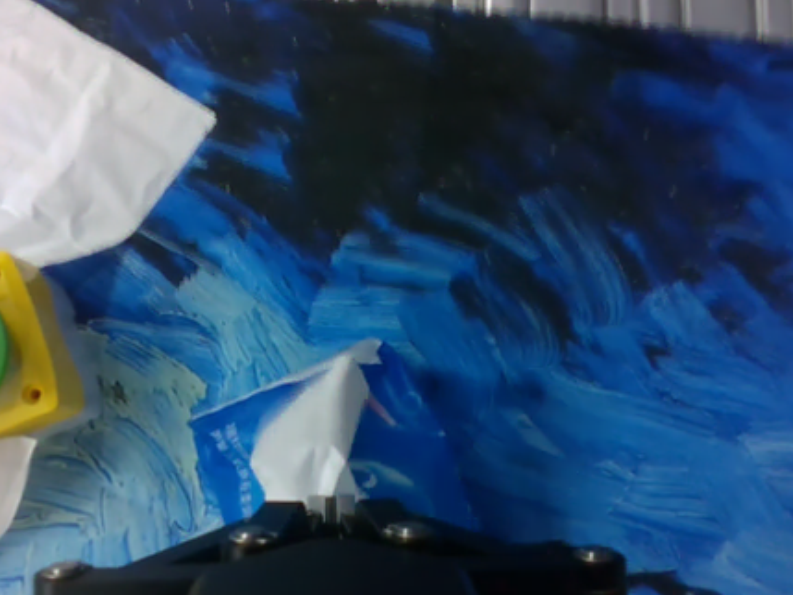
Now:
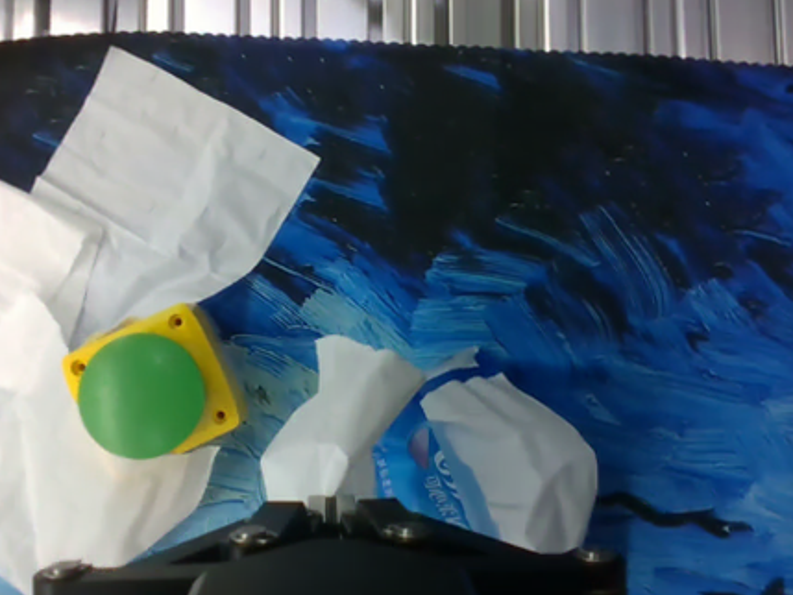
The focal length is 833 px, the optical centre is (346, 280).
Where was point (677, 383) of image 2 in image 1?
[632, 406]
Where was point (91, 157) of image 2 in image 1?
out of view
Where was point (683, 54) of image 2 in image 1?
[645, 18]
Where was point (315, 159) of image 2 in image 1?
[210, 117]
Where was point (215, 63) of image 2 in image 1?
[103, 3]
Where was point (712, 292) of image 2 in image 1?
[677, 298]
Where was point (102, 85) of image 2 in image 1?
out of view
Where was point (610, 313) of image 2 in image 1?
[552, 315]
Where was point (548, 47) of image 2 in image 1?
[490, 8]
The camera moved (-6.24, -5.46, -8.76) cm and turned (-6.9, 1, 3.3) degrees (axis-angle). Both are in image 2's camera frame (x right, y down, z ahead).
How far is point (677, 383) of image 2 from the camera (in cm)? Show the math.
Same point in image 1: (632, 406)
Lens distortion: small
Without the rotation = (632, 406) rotated by (6.9, -1, -3.3) degrees = (617, 288)
Shift in y = 288 - 383 = -95 px
Pixels from centre = 288 - 280 = 8 px
Depth = (focal length × move down - pixels from centre × move ahead) / shift = (833 × (-5.46) - 8 × (-8.76)) / (-95) = (-4548.18 - (-70.08)) / (-95) = -4478.1 / (-95) = 47.1 cm
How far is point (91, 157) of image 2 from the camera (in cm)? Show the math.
Same point in image 1: out of view, so can't triangulate
Depth by eye ≈ 48.7 cm
